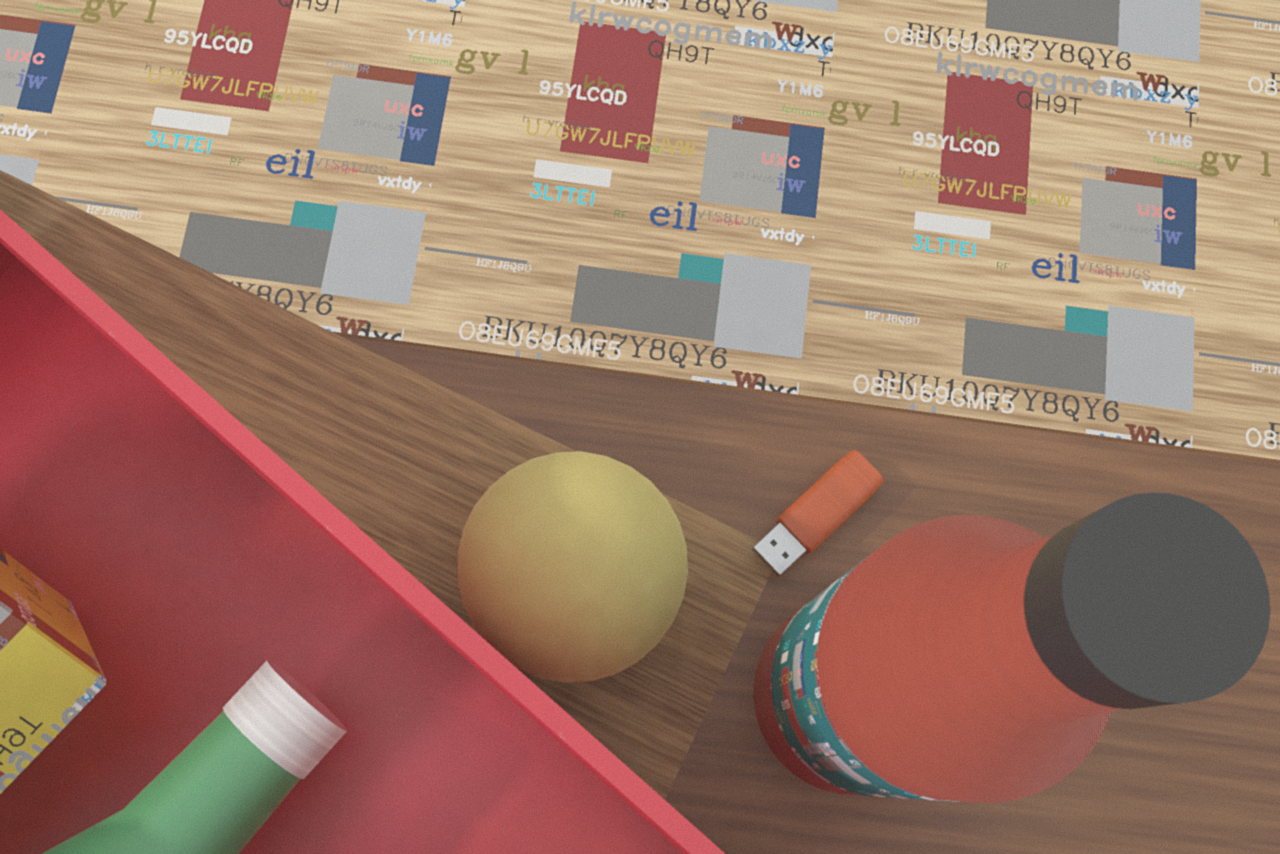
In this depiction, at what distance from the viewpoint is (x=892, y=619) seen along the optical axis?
25.8cm

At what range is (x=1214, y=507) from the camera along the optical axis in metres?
0.43

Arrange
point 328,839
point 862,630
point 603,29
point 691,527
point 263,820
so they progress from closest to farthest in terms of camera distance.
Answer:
point 862,630
point 263,820
point 328,839
point 691,527
point 603,29

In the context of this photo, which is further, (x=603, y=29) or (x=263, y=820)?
(x=603, y=29)

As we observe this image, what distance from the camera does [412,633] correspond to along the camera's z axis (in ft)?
1.33

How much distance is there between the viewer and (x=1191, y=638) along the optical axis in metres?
0.19

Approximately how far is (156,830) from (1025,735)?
22.9cm

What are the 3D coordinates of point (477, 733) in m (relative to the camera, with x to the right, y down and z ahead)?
(-0.049, 0.093, 0.399)

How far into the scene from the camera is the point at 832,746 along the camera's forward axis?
0.31 m

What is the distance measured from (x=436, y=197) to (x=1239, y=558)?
98.4cm

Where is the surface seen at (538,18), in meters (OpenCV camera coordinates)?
(-0.090, -0.361, 1.162)

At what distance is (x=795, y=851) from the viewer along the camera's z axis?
1.304ft

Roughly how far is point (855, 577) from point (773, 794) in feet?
0.48

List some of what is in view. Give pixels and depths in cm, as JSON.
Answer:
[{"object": "plug", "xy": [819, 512], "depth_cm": 41.5}]

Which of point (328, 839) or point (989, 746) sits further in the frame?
point (328, 839)

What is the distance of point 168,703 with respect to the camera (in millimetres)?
398

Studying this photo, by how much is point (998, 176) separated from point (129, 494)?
2.949ft

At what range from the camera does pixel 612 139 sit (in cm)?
113.5
